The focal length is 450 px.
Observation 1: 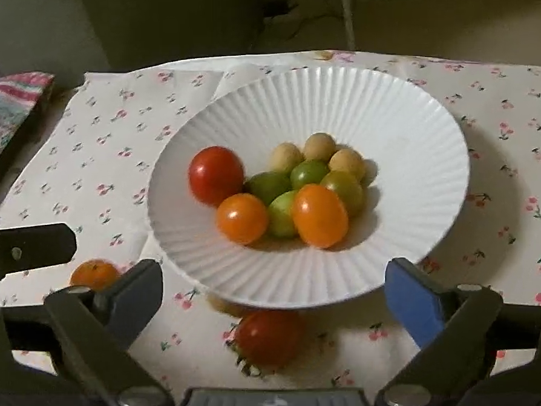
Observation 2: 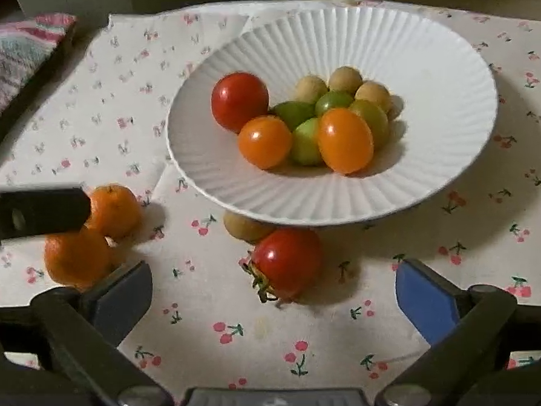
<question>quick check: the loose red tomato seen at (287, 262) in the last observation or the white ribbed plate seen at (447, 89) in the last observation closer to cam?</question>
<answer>Going with the loose red tomato.</answer>
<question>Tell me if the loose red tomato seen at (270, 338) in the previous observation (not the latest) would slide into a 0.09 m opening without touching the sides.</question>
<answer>Yep.</answer>
